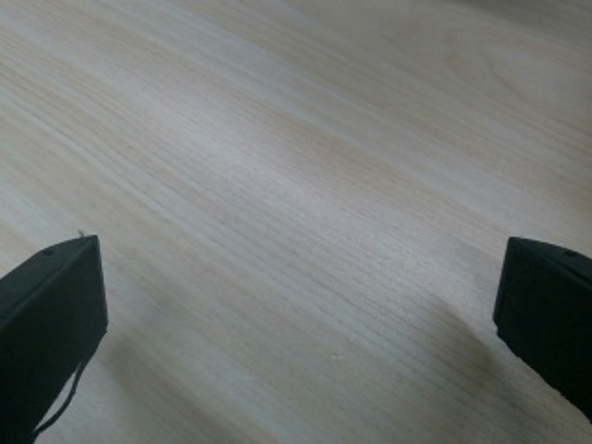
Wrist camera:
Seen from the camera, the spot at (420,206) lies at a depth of 122 millimetres.
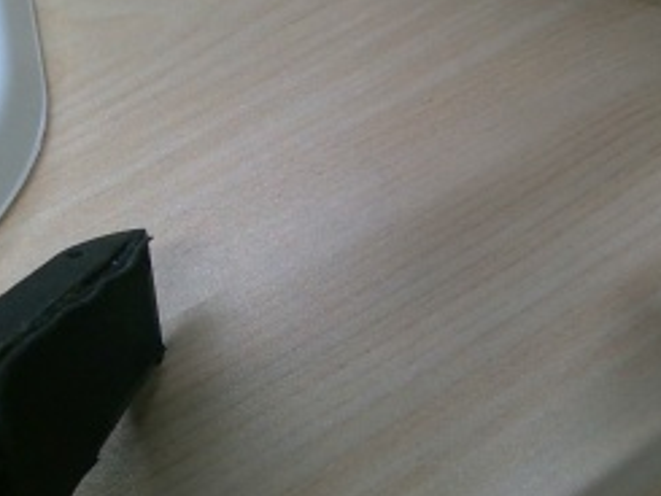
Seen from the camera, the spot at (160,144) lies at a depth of 124 millimetres.
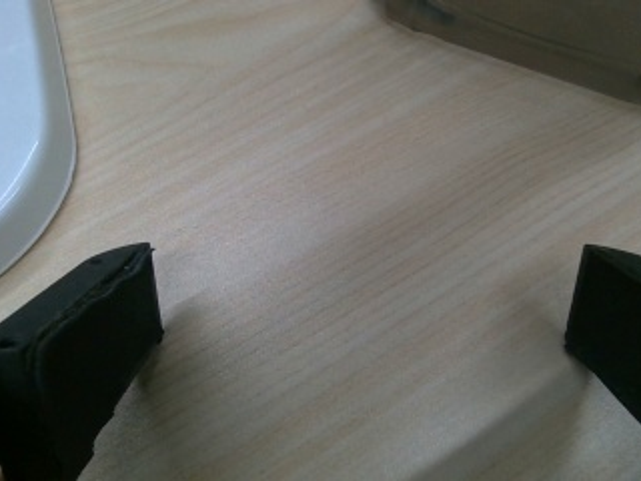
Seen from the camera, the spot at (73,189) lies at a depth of 120 millimetres.
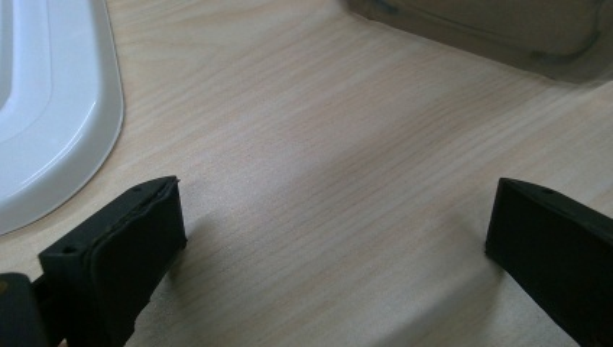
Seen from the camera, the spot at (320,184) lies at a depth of 110 millimetres.
